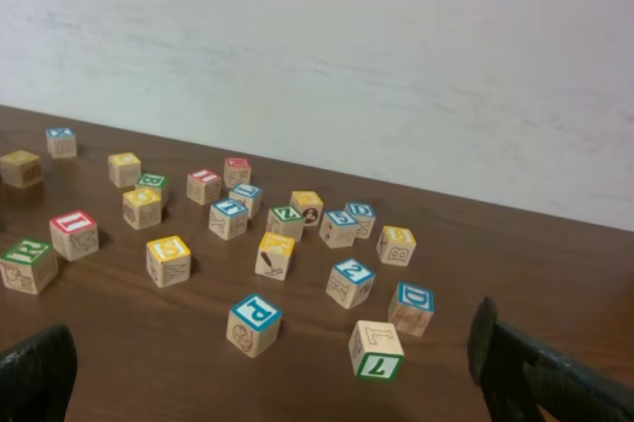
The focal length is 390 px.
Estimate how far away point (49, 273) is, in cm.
32.4
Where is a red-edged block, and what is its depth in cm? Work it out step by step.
Pixel: (73, 225)
Endpoints: (68, 213), (81, 257)
Size in the image = √((81 − 68)² + (257 − 213)²) = 46 px
True size ≈ 4.2 cm
Depth = focal length × true size ÷ size in the image = 390 × 4.2 ÷ 46 = 35.6 cm
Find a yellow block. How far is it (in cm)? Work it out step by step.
Pixel: (277, 243)
Endpoints: (262, 240), (292, 248)
Size in the image = √((292 − 262)² + (248 − 240)²) = 31 px
True size ≈ 2.9 cm
Depth = focal length × true size ÷ size in the image = 390 × 2.9 ÷ 31 = 36.5 cm
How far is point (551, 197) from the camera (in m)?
0.604
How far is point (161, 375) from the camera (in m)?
0.274
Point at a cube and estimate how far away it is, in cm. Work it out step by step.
Pixel: (169, 258)
Endpoints: (163, 238), (174, 284)
Size in the image = √((174 − 163)² + (284 − 238)²) = 47 px
True size ≈ 4.2 cm
Depth = focal length × true size ÷ size in the image = 390 × 4.2 ÷ 47 = 34.9 cm
